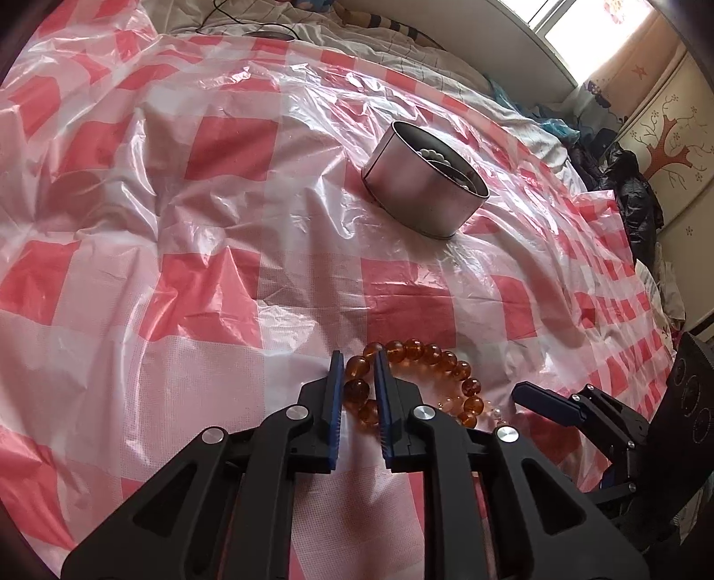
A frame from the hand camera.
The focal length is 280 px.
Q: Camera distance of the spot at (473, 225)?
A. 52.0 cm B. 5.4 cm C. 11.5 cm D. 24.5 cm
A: D
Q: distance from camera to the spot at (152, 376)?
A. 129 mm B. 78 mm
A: B
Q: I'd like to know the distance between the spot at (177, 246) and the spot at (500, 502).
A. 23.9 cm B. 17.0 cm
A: B
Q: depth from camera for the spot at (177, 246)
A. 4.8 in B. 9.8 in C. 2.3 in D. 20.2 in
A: A
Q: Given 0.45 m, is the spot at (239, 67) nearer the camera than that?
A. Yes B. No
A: A
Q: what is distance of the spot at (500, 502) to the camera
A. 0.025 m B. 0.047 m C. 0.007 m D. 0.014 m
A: B
